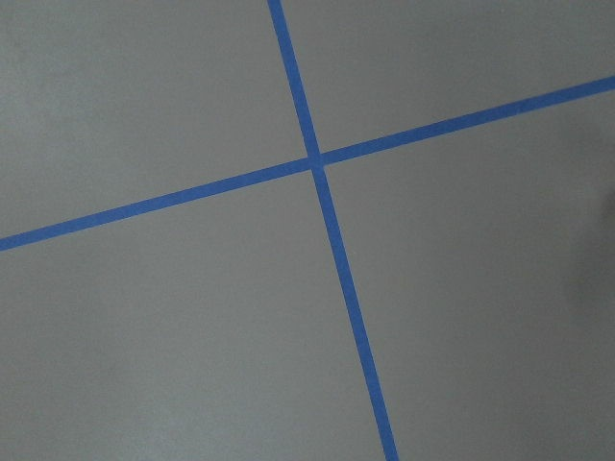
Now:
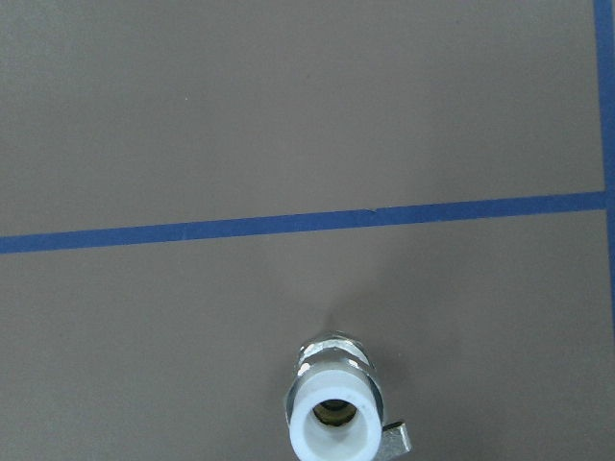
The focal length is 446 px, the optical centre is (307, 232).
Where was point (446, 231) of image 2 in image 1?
out of view
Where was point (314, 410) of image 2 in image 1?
out of view
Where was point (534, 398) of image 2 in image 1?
out of view
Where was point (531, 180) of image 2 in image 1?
out of view
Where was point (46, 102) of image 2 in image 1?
[418, 27]
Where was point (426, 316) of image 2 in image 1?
out of view
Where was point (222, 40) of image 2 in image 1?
out of view
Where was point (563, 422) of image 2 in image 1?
out of view
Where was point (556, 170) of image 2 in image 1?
out of view
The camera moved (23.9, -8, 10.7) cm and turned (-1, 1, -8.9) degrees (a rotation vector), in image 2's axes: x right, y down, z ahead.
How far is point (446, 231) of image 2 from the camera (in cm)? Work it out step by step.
Same point in image 1: out of view, so can't triangulate
Depth ≈ 22.5 cm
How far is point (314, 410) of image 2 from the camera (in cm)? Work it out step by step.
Same point in image 1: out of view, so can't triangulate
Depth ≈ 20.0 cm
